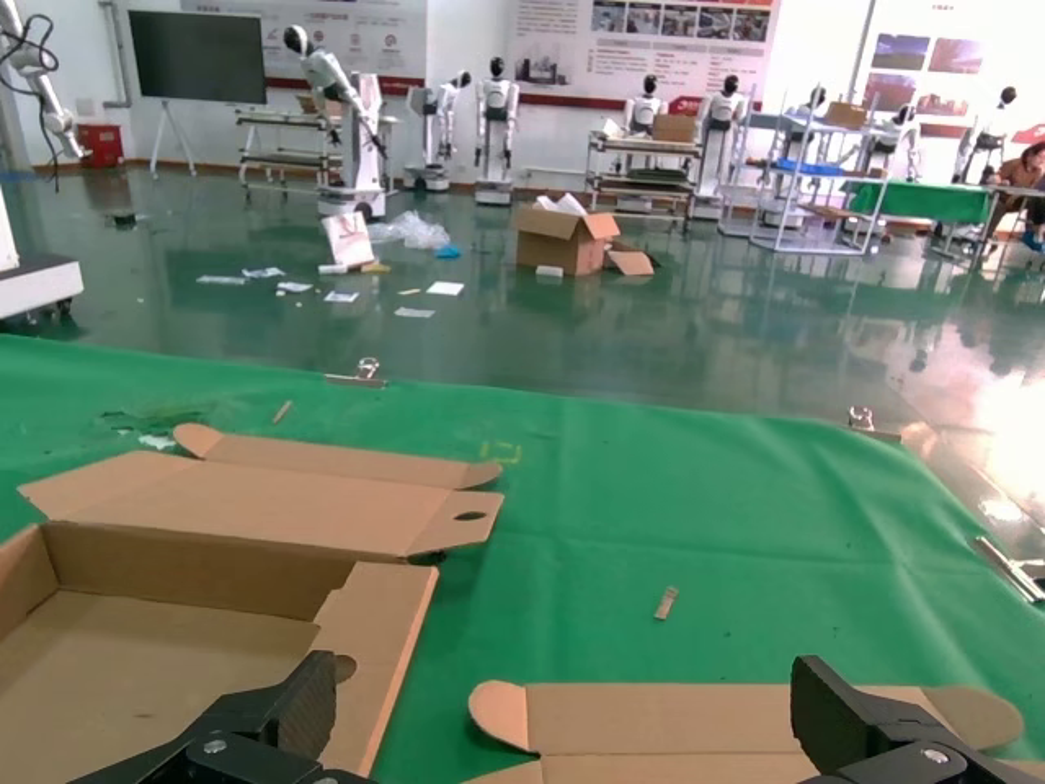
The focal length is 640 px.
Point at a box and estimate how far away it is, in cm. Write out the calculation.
Location: (560, 240)
Endpoints: (517, 238), (605, 246)
Apparent size = sqrt((605 - 517)**2 + (246 - 238)**2) = 88 px
True size ~ 57.8 cm
Depth = focal length * true size / apparent size = 640 * 57.8 / 88 = 420.4 cm
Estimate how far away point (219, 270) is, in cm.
367.4
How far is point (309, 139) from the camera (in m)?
5.60
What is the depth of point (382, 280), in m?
3.78
